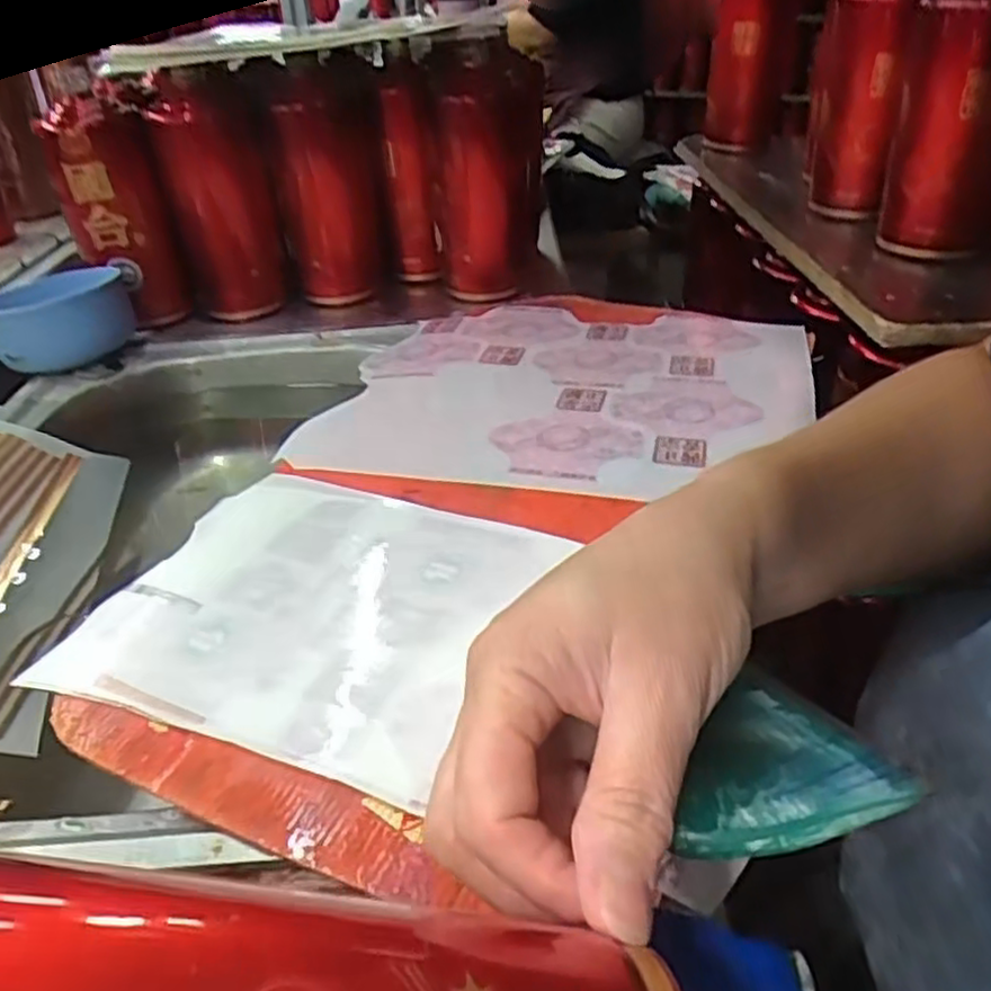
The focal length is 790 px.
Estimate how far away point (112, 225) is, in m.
0.590
